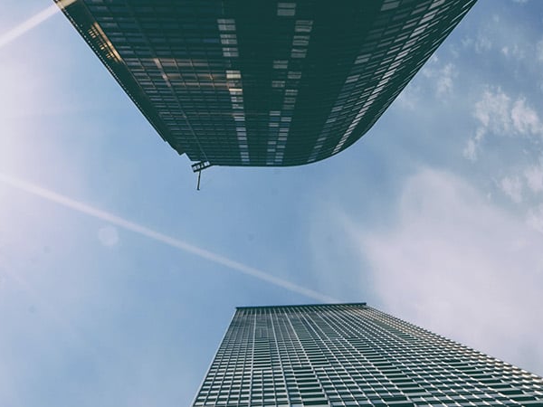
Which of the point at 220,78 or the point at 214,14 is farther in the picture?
the point at 220,78

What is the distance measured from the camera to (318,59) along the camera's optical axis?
2409 inches

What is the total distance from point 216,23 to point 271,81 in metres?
15.5

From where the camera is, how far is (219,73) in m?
63.6

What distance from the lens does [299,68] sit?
6347cm

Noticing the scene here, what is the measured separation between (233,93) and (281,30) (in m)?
16.5

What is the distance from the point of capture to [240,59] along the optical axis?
60.2 m

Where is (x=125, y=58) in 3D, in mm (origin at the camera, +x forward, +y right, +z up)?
(60624, -15291, 15345)

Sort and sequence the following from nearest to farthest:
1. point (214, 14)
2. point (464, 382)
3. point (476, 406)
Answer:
point (214, 14) → point (476, 406) → point (464, 382)

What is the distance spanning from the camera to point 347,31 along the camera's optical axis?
55.4m

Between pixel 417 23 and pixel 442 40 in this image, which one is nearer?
pixel 417 23

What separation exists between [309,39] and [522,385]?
50770mm

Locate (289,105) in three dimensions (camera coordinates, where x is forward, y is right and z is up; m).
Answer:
(75.72, 2.46, 13.17)

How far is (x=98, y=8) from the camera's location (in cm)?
5060

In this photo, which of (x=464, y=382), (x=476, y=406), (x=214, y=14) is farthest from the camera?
(x=464, y=382)

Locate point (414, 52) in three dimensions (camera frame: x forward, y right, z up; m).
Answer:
(67.47, 17.25, 18.21)

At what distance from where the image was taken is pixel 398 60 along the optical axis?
6701 centimetres

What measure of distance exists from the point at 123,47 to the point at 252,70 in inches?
541

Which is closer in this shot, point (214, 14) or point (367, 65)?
point (214, 14)

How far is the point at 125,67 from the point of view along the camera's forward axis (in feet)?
213

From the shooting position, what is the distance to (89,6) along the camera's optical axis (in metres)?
50.5

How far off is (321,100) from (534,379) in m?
47.8

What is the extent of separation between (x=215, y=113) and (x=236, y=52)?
19792 millimetres
